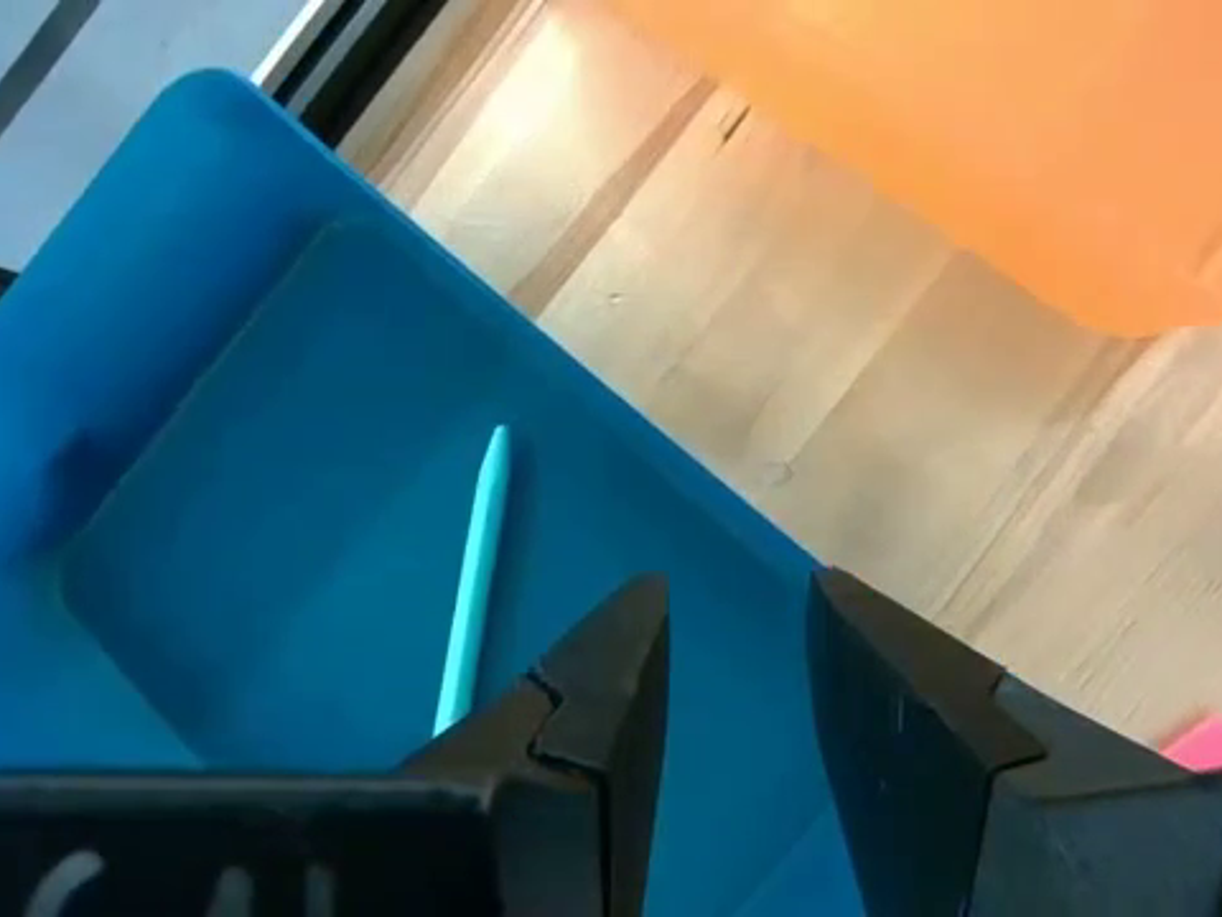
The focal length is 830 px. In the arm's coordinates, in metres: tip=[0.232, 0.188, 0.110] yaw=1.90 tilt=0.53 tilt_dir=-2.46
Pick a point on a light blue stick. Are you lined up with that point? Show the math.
Light blue stick: at (462, 653)
Spot straight below the gripper: (803, 597)
Offset right in the image ~ -0.098 m
Offset up in the image ~ -0.016 m
Image right, in the arm's axes = (cos(yaw), sin(yaw)) = (cos(1.90), sin(1.90)) = (-0.323, 0.946)
Image up, in the arm's axes = (-sin(yaw), cos(yaw)) = (-0.946, -0.323)
Move = offset right * image right + offset up * image up = -0.098 * (-0.323, 0.946) + (-0.016) * (-0.946, -0.323) = (0.047, -0.088) m
Goal = tip + move = (0.232, 0.188) + (0.047, -0.088) = (0.279, 0.100) m
Distance to move = sqrt(0.047**2 + (-0.088)**2) = 0.100 m
Lined up (within 0.02 m)? 0.100 >= 0.02, so no
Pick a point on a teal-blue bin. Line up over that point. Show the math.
Teal-blue bin: at (164, 492)
Spot straight below the gripper: (803, 597)
Offset right in the image ~ -0.208 m
Offset up in the image ~ 0.034 m
Image right, in the arm's axes = (cos(yaw), sin(yaw)) = (cos(1.90), sin(1.90)) = (-0.323, 0.946)
Image up, in the arm's axes = (-sin(yaw), cos(yaw)) = (-0.946, -0.323)
Move = offset right * image right + offset up * image up = -0.208 * (-0.323, 0.946) + 0.034 * (-0.946, -0.323) = (0.035, -0.208) m
Goal = tip + move = (0.232, 0.188) + (0.035, -0.208) = (0.267, -0.020) m
Distance to move = sqrt(0.035**2 + (-0.208)**2) = 0.211 m
Lined up before moving (within 0.02 m)? 0.211 >= 0.02, so no
